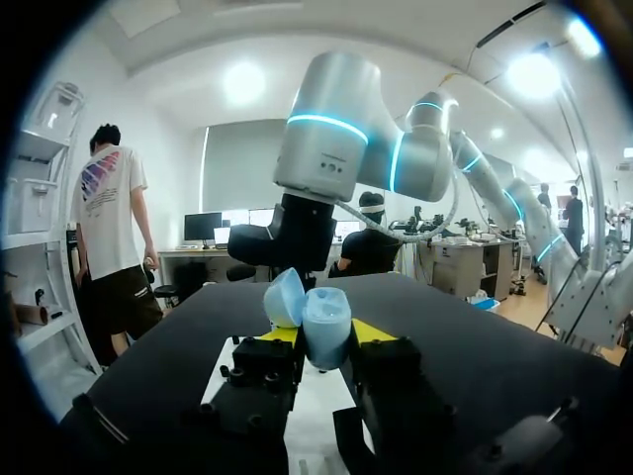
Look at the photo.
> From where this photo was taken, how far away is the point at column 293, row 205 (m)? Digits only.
0.2
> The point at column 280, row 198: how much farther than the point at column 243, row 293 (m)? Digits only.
2.0
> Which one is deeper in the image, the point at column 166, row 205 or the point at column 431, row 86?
point at column 166, row 205
